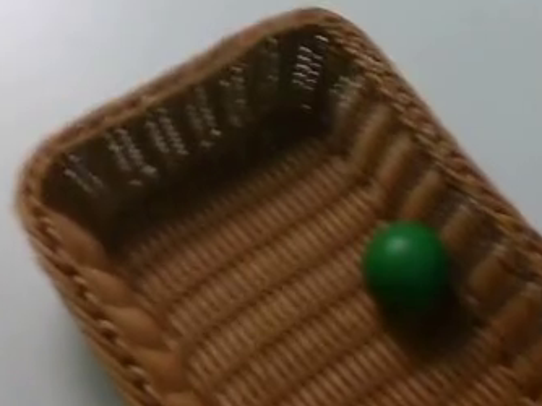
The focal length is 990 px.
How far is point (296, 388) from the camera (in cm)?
49.2
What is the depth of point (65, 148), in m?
0.476
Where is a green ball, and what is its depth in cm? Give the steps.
Location: (404, 259)
Endpoints: (405, 221), (405, 310)
Span in the image = 310 - 221 = 89 px
Actual span ≈ 4.6 cm
Distance = focal length · actual span / span in the image = 990 · 4.6 / 89 = 51.2 cm
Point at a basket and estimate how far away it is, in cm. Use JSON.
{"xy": [202, 215], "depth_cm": 53.3}
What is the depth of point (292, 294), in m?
0.517
